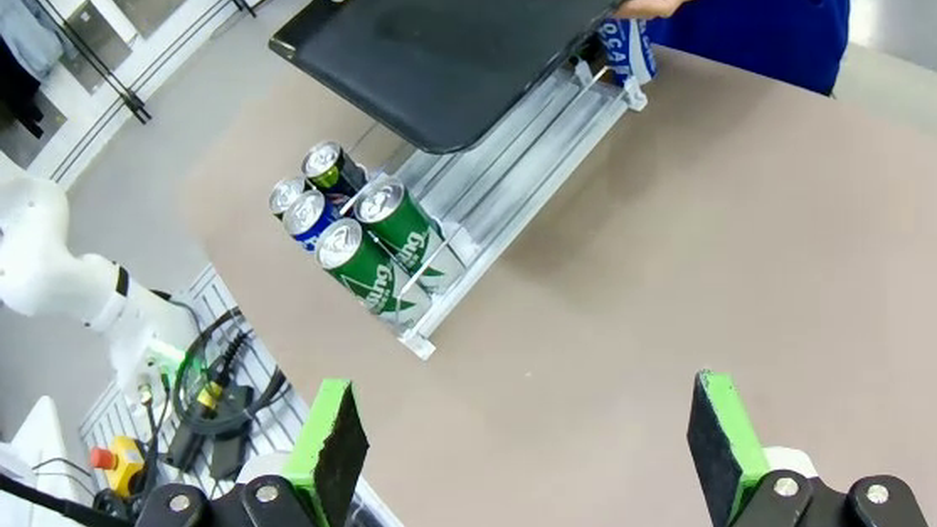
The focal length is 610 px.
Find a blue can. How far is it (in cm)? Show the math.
Location: (312, 214)
Opposite edges: (293, 238), (326, 201)
Apparent size = √((326 − 293)² + (238 − 201)²) = 50 px
Real size ≈ 4.8 cm
Depth = focal length × real size / apparent size = 610 × 4.8 / 50 = 58.6 cm
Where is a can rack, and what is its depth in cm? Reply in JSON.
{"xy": [483, 192], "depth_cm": 68.6}
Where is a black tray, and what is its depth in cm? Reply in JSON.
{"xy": [483, 2], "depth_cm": 59.0}
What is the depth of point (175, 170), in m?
2.920
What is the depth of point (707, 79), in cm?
67.7
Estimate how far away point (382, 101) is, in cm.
54.3
